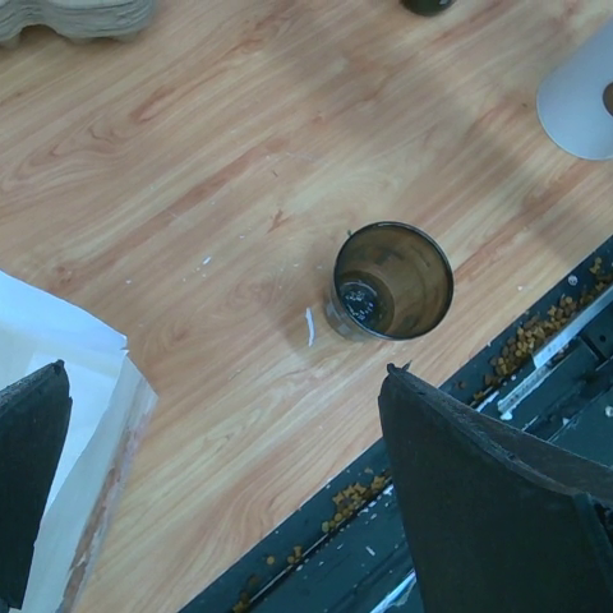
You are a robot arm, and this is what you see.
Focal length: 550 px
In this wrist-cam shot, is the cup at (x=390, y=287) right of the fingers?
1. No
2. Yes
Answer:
2
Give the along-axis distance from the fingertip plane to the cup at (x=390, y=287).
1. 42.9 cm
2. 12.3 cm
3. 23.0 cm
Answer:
3
